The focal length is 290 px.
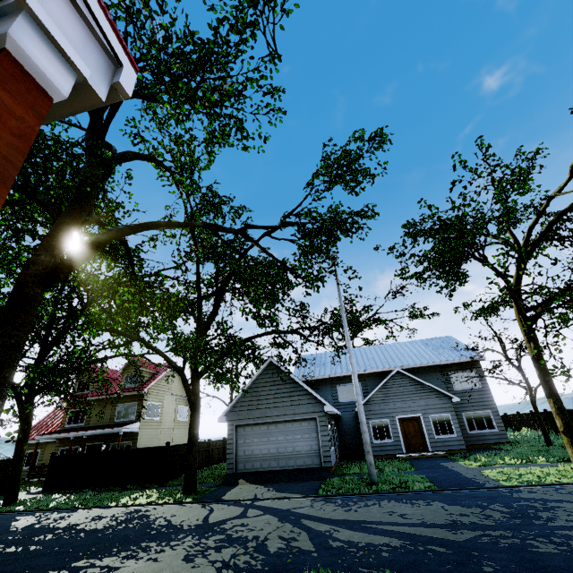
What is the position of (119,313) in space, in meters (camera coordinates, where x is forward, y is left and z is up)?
(12.53, 7.30, -1.19)

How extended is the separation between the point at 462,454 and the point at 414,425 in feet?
9.80

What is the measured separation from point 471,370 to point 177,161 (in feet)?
81.8

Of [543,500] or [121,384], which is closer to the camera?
[543,500]

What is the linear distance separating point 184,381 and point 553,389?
17.1 meters

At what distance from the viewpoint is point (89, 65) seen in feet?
3.18

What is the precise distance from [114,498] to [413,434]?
1769cm

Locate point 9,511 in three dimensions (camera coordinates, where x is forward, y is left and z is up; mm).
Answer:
(13656, 13208, -10733)

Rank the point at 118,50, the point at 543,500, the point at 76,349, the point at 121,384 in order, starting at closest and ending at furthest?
the point at 118,50 < the point at 543,500 < the point at 76,349 < the point at 121,384

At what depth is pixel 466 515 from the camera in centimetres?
755

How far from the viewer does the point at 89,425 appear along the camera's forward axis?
24844mm

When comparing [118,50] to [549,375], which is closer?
[118,50]

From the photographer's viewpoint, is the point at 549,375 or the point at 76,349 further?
the point at 549,375

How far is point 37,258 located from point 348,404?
22633mm

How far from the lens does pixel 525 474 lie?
1130 cm

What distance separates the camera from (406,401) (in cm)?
2027

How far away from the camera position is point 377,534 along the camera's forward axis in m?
6.82

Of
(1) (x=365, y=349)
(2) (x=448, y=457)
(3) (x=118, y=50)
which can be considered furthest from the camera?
(1) (x=365, y=349)

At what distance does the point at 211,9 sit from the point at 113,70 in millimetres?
13136

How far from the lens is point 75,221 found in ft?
26.6

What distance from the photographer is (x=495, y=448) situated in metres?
19.0

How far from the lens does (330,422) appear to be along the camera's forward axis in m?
18.8

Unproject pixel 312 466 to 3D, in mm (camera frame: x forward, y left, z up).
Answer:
(15633, -1392, -9844)
